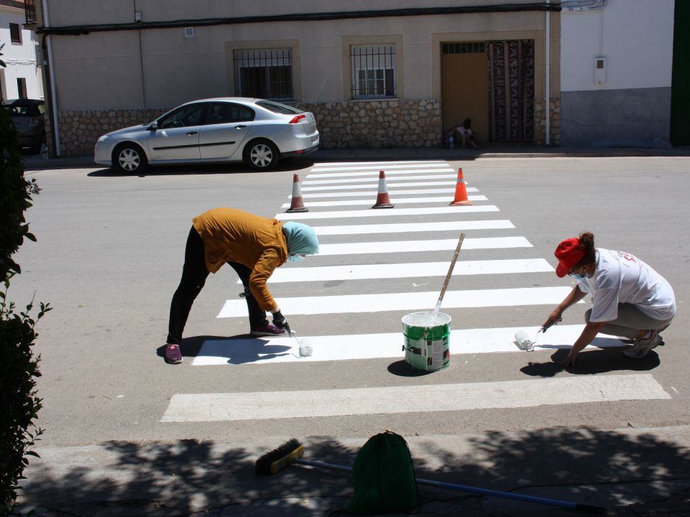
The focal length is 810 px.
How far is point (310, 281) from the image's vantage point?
29.0ft

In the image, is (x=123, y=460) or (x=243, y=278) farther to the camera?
(x=243, y=278)

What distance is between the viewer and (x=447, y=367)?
6.27 metres

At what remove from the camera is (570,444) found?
4876 millimetres

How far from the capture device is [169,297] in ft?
27.2

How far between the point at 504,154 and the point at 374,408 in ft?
49.4

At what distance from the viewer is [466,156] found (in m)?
19.6

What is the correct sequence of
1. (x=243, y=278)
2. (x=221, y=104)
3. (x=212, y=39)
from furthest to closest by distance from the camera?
(x=212, y=39) → (x=221, y=104) → (x=243, y=278)

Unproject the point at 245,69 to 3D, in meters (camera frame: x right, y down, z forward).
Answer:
(-2.75, -5.24, 22.34)

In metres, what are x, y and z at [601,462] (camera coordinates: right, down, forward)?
(1.47, 1.17, 4.61)

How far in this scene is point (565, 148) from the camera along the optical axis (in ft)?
68.3

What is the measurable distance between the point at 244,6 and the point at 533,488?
19430mm

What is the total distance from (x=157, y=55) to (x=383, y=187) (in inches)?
465

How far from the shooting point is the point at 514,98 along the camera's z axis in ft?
73.4

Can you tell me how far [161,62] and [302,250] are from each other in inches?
684

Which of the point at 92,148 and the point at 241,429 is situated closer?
the point at 241,429

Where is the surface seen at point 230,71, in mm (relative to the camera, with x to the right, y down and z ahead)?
(-3139, -5127, 22111)

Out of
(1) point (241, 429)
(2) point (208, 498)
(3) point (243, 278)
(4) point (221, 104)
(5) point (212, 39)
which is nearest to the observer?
(2) point (208, 498)

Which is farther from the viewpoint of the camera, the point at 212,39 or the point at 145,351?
the point at 212,39

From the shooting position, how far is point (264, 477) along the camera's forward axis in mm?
4530

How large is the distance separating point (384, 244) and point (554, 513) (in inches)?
257

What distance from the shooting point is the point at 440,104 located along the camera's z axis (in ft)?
70.8

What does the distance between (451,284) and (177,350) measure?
126 inches
